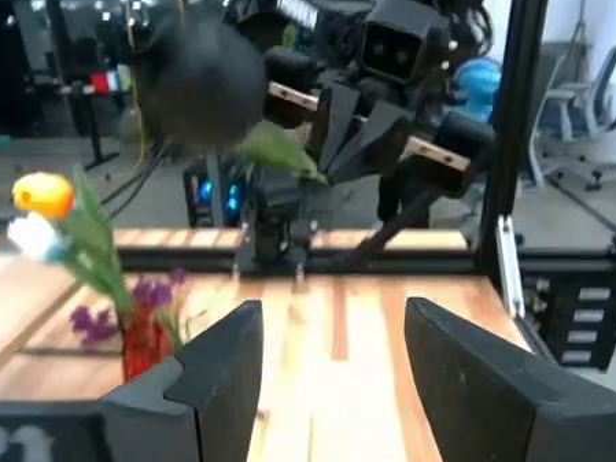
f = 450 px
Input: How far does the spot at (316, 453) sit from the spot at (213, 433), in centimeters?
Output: Just about 41.8 centimeters.
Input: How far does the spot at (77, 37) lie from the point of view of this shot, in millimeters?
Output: About 4407 millimeters.
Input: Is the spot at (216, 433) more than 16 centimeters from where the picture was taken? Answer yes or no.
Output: no
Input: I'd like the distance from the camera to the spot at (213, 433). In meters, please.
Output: The spot at (213, 433) sits about 0.063 meters away.
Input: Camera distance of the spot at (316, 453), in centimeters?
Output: Approximately 43.4 centimeters.
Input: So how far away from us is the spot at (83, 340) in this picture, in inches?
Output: It's roughly 23.7 inches from the lens.
